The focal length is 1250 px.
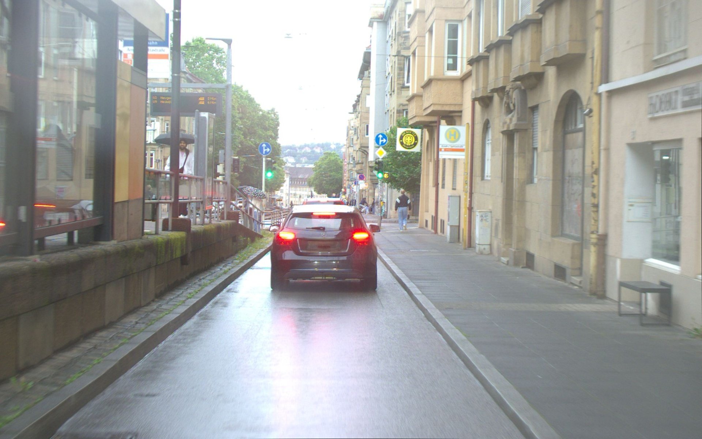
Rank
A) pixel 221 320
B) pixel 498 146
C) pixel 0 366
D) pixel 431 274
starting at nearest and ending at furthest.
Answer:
pixel 0 366 → pixel 221 320 → pixel 431 274 → pixel 498 146

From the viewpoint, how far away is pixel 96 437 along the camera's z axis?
320 inches

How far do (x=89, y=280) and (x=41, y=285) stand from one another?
176 centimetres

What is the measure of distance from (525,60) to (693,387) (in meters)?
16.3

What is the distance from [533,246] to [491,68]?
7.54 meters

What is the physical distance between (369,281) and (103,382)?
431 inches

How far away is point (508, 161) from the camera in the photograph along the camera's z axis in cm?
3084

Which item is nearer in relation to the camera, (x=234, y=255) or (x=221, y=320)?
(x=221, y=320)

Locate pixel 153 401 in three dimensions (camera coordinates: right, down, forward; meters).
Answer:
(-1.48, 1.41, 9.53)

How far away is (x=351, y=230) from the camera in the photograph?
20091 millimetres

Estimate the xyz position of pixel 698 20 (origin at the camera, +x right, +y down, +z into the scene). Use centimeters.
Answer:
(416, -230, 1489)

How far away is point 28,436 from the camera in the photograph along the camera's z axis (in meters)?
7.30

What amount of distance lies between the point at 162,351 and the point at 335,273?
777 centimetres

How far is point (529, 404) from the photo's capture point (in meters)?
8.89

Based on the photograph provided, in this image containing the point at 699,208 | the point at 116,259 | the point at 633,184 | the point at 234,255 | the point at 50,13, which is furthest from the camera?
the point at 234,255

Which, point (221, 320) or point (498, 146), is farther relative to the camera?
point (498, 146)

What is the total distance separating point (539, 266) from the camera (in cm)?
2578

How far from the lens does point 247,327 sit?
15.0 metres

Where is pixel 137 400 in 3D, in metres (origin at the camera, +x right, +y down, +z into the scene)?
(-1.61, 1.40, 9.54)

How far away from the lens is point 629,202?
17.8m

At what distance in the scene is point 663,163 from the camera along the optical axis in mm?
17423

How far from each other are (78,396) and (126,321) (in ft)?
15.5
